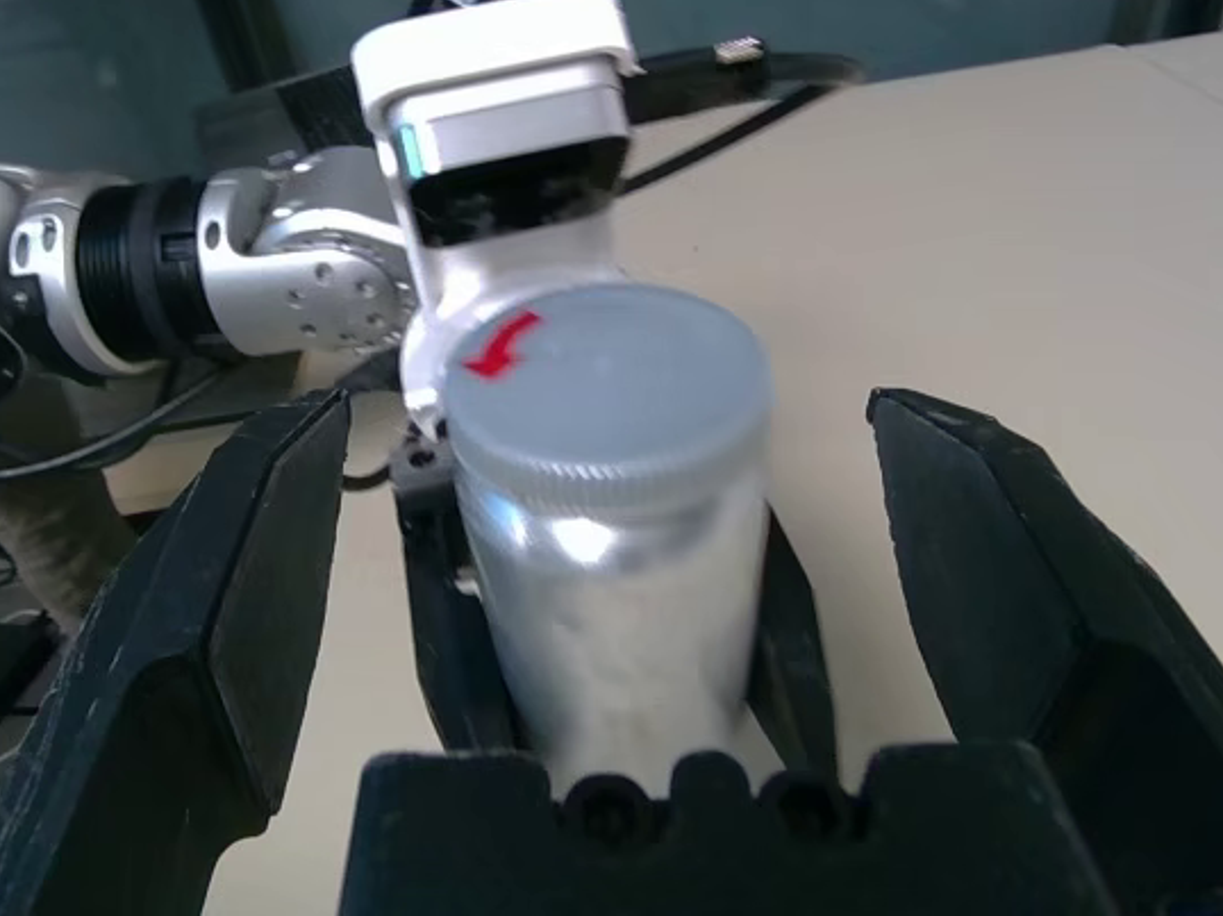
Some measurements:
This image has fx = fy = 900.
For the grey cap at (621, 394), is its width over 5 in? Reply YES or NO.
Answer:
NO
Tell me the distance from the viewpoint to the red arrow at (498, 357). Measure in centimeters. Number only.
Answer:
14.0
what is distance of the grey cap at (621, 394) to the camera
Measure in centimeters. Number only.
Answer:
13.0
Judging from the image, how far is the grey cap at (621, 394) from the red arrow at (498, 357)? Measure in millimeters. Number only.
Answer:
22
